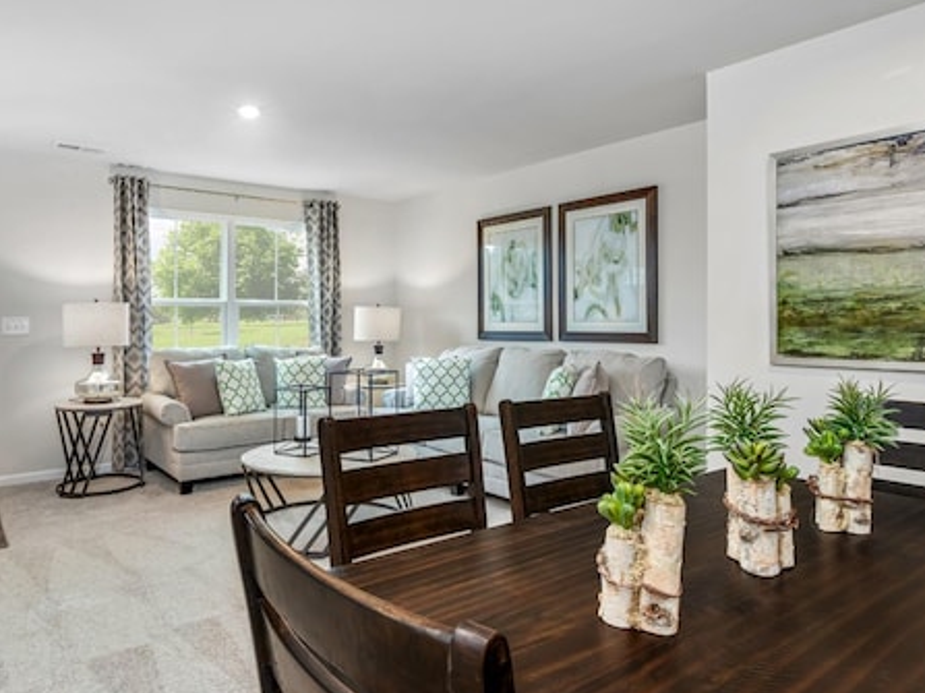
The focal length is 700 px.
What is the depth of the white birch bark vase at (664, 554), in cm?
99.5
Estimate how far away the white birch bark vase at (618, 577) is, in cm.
101.4
